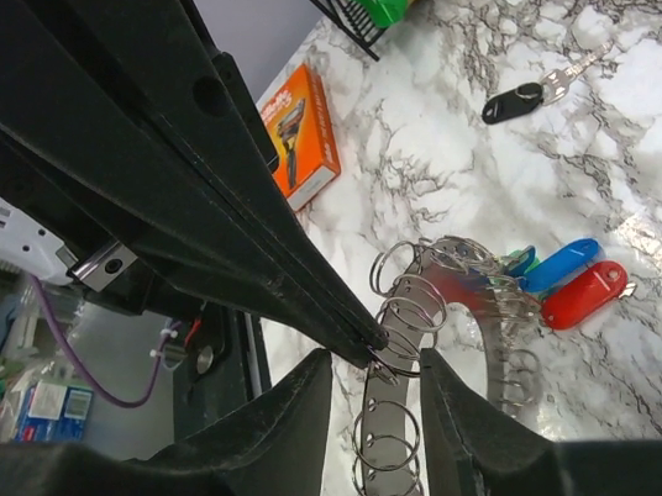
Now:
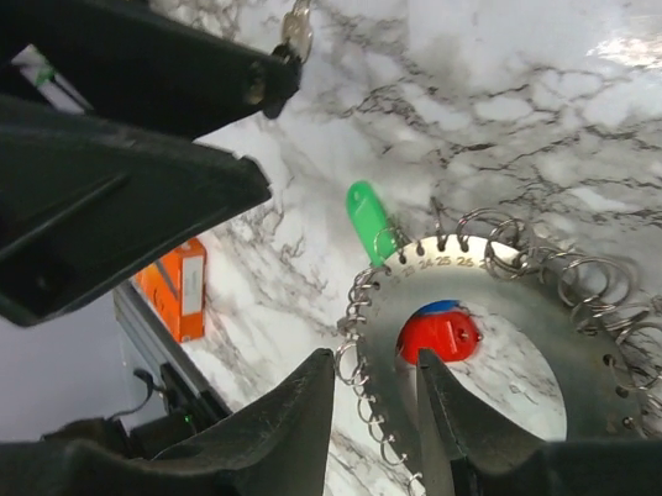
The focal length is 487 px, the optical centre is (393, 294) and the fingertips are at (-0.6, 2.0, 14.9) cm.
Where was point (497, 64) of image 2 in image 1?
out of view
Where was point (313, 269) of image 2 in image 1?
[437, 237]
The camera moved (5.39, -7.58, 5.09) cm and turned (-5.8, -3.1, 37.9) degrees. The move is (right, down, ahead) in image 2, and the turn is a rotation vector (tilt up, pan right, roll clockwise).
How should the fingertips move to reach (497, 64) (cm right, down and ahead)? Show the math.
Same point in image 1: out of view, so can't triangulate
Depth ≈ 17.3 cm
Right of the camera = (x - centre x) * depth / focal length = (497 - 393) * 17.3 / 487 = 3.7 cm
Down from the camera = (y - centre y) * depth / focal length = (64 - 294) * 17.3 / 487 = -8.2 cm
From the fingertips = (right, down, depth) - fingertips = (3.7, -8.2, 17.3) - (-0.6, 2.0, 14.9) = (4.3, -10.2, 2.4) cm
Between the fingers? no
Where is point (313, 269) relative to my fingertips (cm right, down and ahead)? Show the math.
Same point in image 1: (437, 237)
Lens distortion: small
Corrected for the turn = (437, 237) rotated by (5.8, 3.1, -37.9) degrees = (401, 165)
Shift in y = 165 - 269 = -104 px
Pixels from centre = 165 - 294 = -129 px
Depth = (focal length * move down - pixels from centre * move ahead) / shift = (487 * (-7.58) - (-129) * 5.09) / (-104) = (-3691.46 - (-656.61)) / (-104) = -3034.85 / (-104) = 29.2 cm
Right of the camera = (x - centre x) * depth / focal length = (313 - 393) * 29.2 / 487 = -4.8 cm
Down from the camera = (y - centre y) * depth / focal length = (269 - 294) * 29.2 / 487 = -1.5 cm
From the fingertips = (right, down, depth) - fingertips = (-4.8, -1.5, 29.2) - (-0.6, 2.0, 14.9) = (-4.2, -3.5, 14.3) cm
Between the fingers? no
